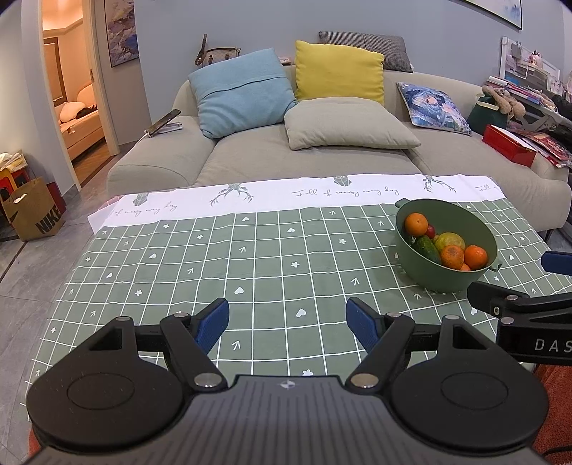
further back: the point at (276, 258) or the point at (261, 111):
point at (261, 111)
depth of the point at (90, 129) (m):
2.591
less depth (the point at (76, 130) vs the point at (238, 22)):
point at (238, 22)
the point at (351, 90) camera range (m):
1.052
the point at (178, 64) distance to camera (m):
1.178
